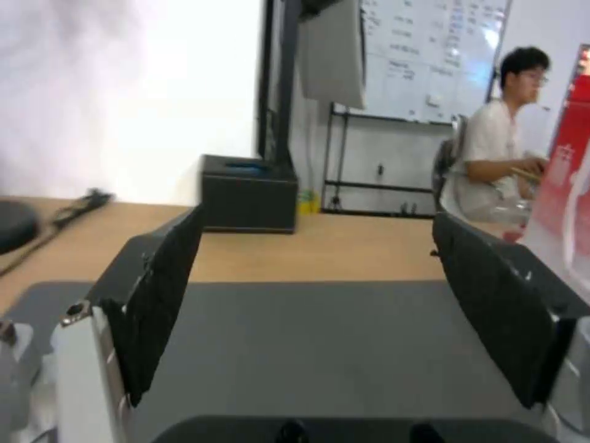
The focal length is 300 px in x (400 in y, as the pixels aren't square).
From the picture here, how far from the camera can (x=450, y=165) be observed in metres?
2.166

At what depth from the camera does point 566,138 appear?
0.398 metres

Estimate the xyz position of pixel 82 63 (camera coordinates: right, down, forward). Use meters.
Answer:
(-0.434, -0.242, 0.598)

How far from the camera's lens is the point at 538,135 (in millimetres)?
3120

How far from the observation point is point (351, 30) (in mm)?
1569

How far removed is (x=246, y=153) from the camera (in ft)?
2.337

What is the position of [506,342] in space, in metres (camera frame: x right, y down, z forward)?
(0.063, 0.027, 0.088)

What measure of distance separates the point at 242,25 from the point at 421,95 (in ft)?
9.017

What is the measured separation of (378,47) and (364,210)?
123.7 centimetres

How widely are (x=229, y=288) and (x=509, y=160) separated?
2.179 meters

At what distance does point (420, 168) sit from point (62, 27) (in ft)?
10.910

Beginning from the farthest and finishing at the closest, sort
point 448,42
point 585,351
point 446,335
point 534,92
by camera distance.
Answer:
point 448,42
point 534,92
point 446,335
point 585,351

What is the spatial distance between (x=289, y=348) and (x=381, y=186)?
2.988 metres

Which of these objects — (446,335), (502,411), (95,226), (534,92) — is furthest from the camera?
(534,92)

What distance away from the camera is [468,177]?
1961 millimetres

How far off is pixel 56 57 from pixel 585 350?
80.0 centimetres

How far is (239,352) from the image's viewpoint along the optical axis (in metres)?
0.361

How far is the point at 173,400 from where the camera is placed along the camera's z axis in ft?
0.980

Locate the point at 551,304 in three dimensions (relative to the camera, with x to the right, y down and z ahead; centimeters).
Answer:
(6.6, 1.6, 7.5)

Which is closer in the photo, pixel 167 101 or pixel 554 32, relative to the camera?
pixel 167 101

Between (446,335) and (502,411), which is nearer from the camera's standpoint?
(502,411)

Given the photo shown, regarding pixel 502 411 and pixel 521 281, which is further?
pixel 502 411

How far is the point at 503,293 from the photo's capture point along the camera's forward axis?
0.088 metres
